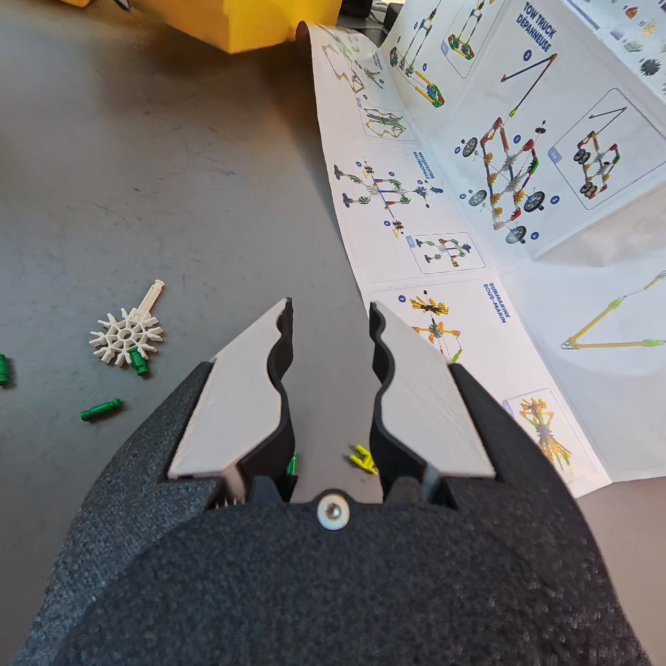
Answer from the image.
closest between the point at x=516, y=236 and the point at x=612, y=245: point at x=612, y=245
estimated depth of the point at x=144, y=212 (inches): 8.6
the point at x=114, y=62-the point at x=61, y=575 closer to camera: point at x=61, y=575
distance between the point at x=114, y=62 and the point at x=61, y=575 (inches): 16.7
